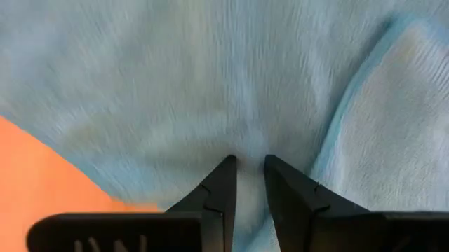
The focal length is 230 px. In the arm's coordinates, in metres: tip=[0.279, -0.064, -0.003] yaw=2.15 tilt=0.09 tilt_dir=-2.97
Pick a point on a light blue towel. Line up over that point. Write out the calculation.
Light blue towel: at (250, 154)
Going straight down, the gripper lands at: (246, 165)
Offset right in the image ≈ 0.002 m
Offset up in the image ≈ 0.006 m
Image right, in the arm's axes = (cos(yaw), sin(yaw)) = (cos(2.15), sin(2.15)) = (-0.547, 0.837)
Image up, in the arm's axes = (-sin(yaw), cos(yaw)) = (-0.837, -0.547)
Move = offset right × image right + offset up × image up = 0.002 × (-0.547, 0.837) + 0.006 × (-0.837, -0.547) = (-0.006, -0.002) m
Goal = tip + move = (0.279, -0.064) + (-0.006, -0.002) = (0.273, -0.066) m
Distance to move = √((-0.006)² + (-0.002)²) = 0.006 m
Already lined up (within 0.02 m)? 0.006 < 0.02, so yes
